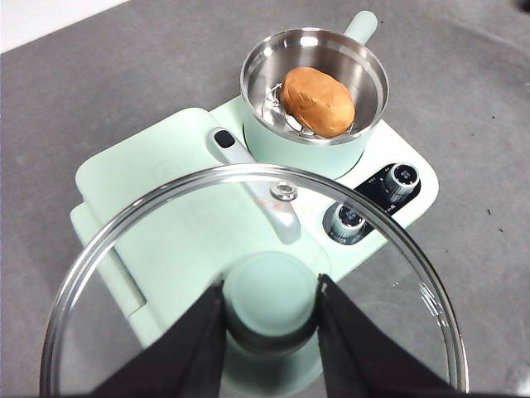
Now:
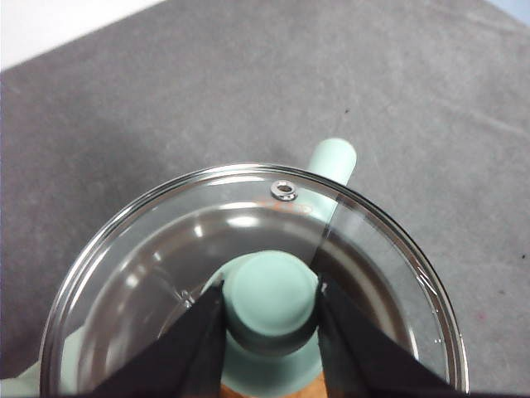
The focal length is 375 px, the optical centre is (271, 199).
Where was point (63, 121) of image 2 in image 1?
[197, 18]
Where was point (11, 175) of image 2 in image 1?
[169, 45]
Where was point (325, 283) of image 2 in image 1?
on the gripper
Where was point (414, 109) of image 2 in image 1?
[431, 24]
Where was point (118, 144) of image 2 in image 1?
[230, 33]
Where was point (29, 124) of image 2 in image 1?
[177, 19]
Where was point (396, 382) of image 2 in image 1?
on the gripper
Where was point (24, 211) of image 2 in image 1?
[178, 65]
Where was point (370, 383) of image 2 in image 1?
on the gripper
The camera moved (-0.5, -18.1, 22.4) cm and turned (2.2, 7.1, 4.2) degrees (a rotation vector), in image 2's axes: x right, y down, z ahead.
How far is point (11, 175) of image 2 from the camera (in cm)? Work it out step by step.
In image 1: (169, 45)
Lens distortion: small
With the camera's turn undone = (169, 45) rotated by (-2.2, -7.1, -4.2) degrees = (108, 65)
Shift in y = 65 - 175 = -110 px
Pixels from centre = 65 - 199 = -134 px
Depth = (focal length * move down - pixels from centre * move ahead) / shift = (375 * (-18.1) - (-134) * 22.4) / (-110) = (-6787.5 - (-3001.6)) / (-110) = -3785.9 / (-110) = 34.4 cm
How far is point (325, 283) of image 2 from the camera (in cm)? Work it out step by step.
In image 1: it moves with the camera, so can't triangulate
Depth: about 11.2 cm
